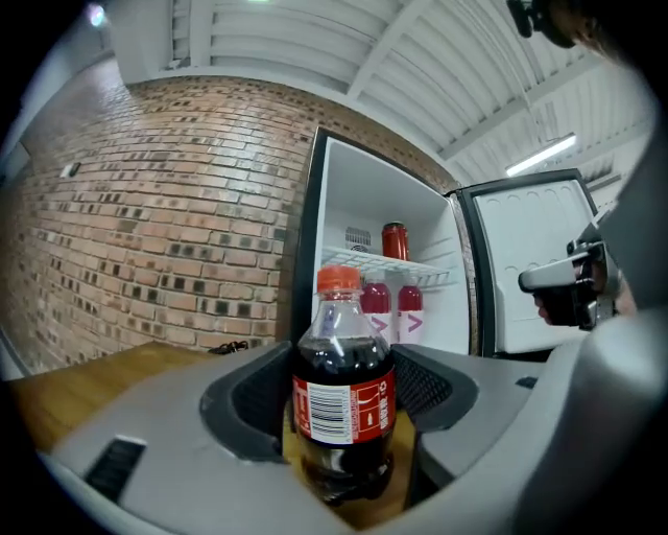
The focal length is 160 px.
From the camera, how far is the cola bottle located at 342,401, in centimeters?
Roughly 7.8 cm
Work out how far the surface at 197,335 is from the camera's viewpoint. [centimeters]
Roughly 41.5 cm
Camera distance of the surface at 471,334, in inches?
Roughly 11.4 in
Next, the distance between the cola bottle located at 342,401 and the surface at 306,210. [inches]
Roughly 7.5 in
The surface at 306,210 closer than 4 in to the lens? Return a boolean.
False
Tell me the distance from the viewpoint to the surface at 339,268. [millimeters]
Roughly 107 mm
